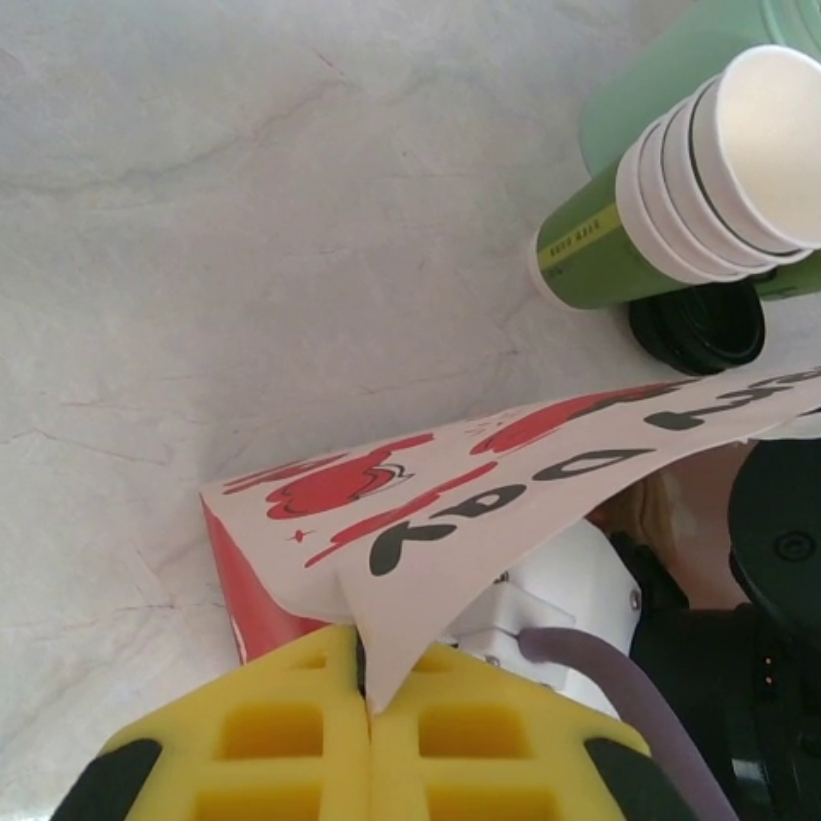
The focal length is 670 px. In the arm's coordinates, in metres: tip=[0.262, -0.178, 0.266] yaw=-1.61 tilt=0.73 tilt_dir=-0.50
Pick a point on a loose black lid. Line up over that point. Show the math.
Loose black lid: at (707, 324)
Where the gripper would land: (177, 575)
Error right in the image ~ 0.311 m
Error up in the image ~ 0.146 m
Image right, in the arm's axes = (cos(yaw), sin(yaw)) = (cos(-1.61), sin(-1.61)) = (-0.039, -0.999)
Image up, in the arm's axes = (-sin(yaw), cos(yaw)) = (0.999, -0.039)
Move = error right * image right + error up * image up = 0.311 * (-0.039, -0.999) + 0.146 * (0.999, -0.039) = (0.134, -0.316) m
New position = tip + move = (0.262, -0.178) + (0.134, -0.316) = (0.396, -0.494) m
Distance to move = sqrt(0.134**2 + (-0.316)**2) = 0.343 m
Lined up already (within 0.02 m)? 0.343 >= 0.02, so no
